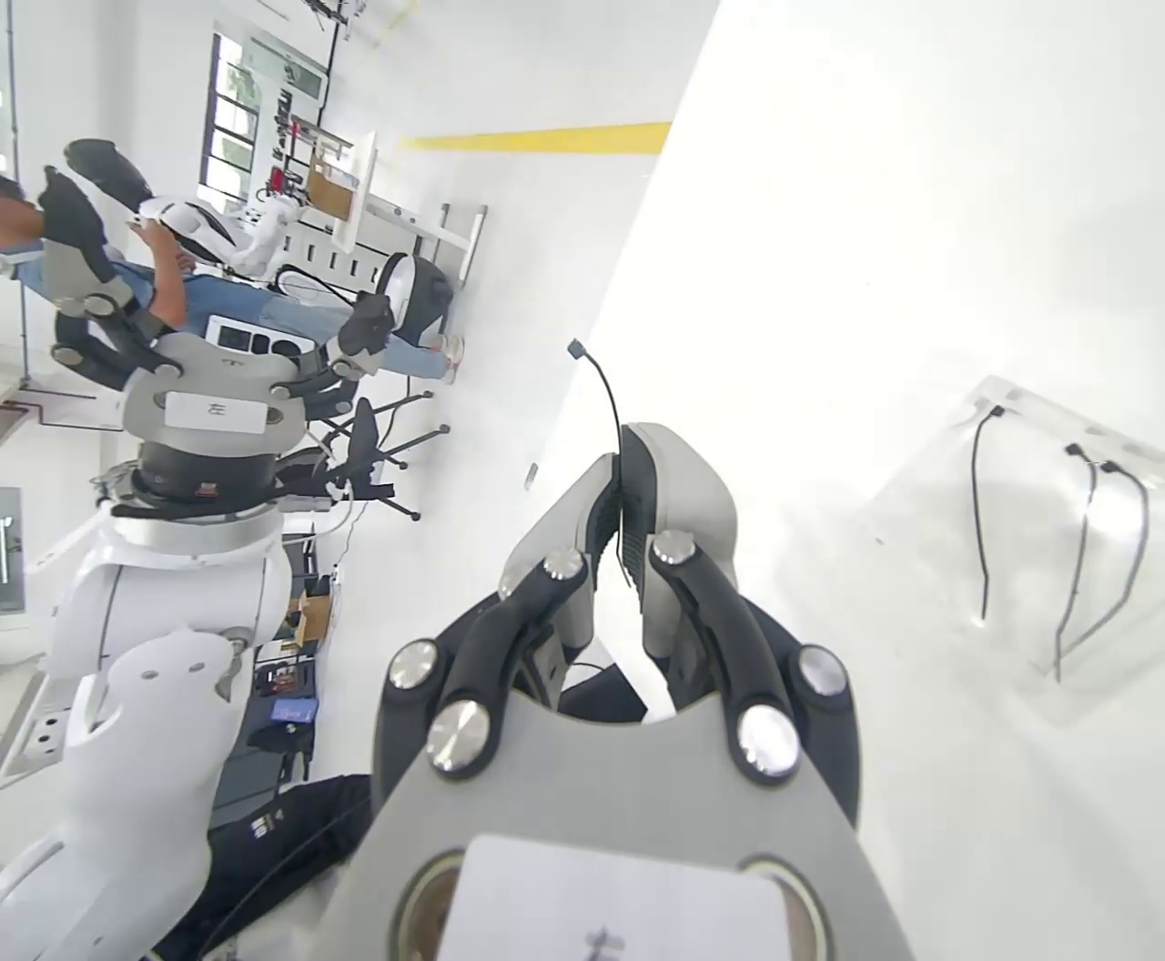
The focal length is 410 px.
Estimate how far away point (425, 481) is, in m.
2.64
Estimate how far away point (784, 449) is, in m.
0.26
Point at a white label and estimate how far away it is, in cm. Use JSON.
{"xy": [528, 899], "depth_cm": 4.3}
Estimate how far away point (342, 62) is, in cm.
441.8
